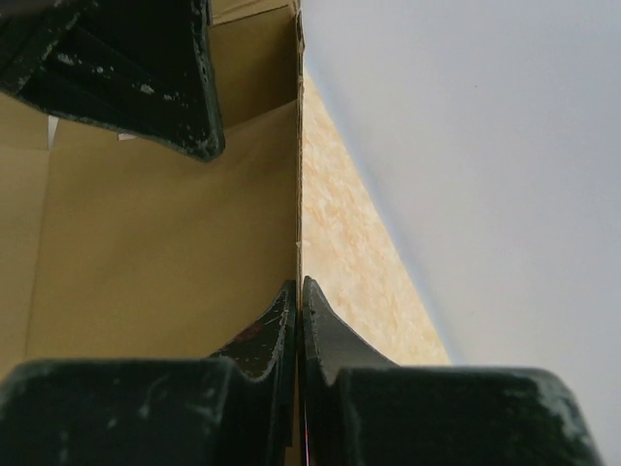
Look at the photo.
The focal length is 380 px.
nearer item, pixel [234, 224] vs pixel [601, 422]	Pixel [234, 224]
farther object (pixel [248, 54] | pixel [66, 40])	Pixel [248, 54]
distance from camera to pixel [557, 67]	0.388 m
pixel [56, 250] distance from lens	0.236 m
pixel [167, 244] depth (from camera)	0.216 m
